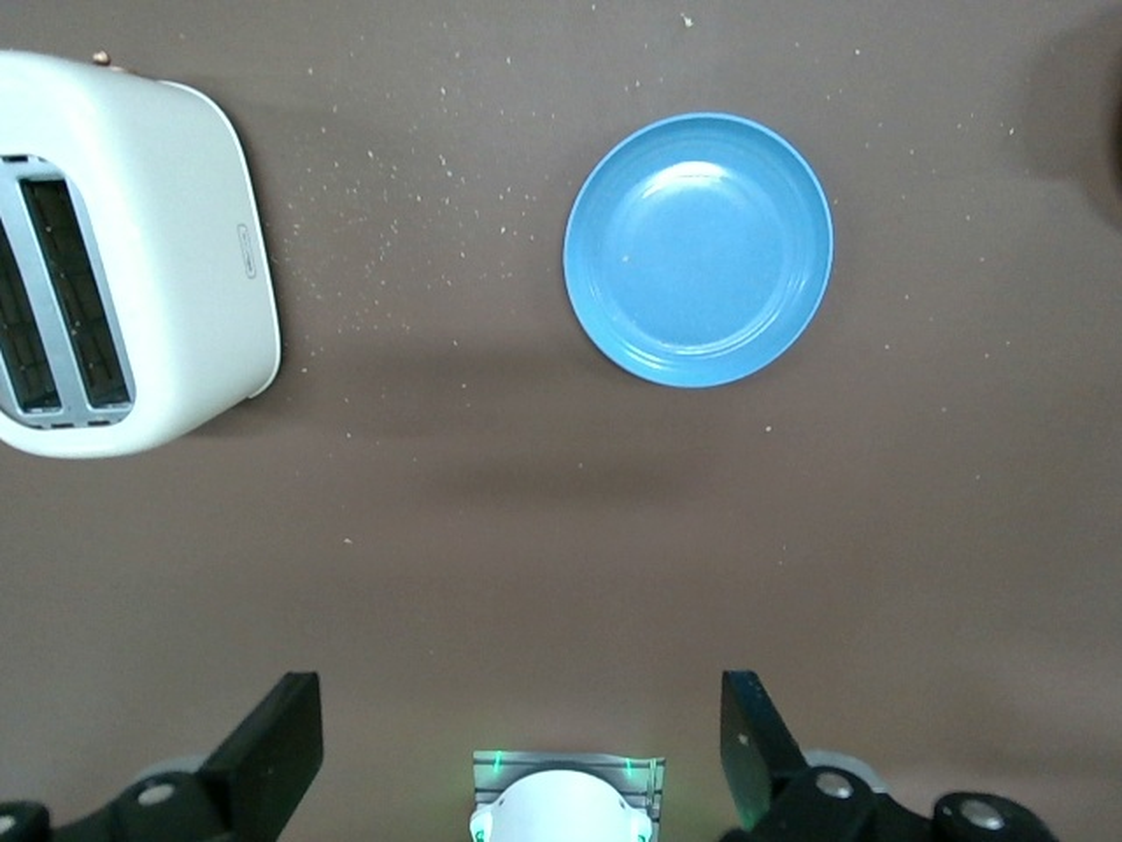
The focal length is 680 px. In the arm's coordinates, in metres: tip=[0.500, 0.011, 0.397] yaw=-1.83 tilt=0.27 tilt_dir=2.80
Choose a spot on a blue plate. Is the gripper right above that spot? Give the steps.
Blue plate: pixel (698, 237)
Going straight down, the gripper lands at: (563, 328)
Gap right in the image ≈ 0.105 m
Gap up in the image ≈ 0.069 m
Image right, in the arm's axes = (cos(yaw), sin(yaw)) = (cos(-1.83), sin(-1.83)) = (-0.256, -0.967)
Image up, in the arm's axes = (-sin(yaw), cos(yaw)) = (0.967, -0.256)
Move = gap right × image right + gap up × image up = 0.105 × (-0.256, -0.967) + 0.069 × (0.967, -0.256) = (0.040, -0.119) m
Goal = tip + move = (0.500, 0.011) + (0.040, -0.119) = (0.540, -0.108) m
Distance to move = √(0.040² + (-0.119)²) = 0.126 m
Lined up (within 0.02 m)? 0.126 ≥ 0.02, so no
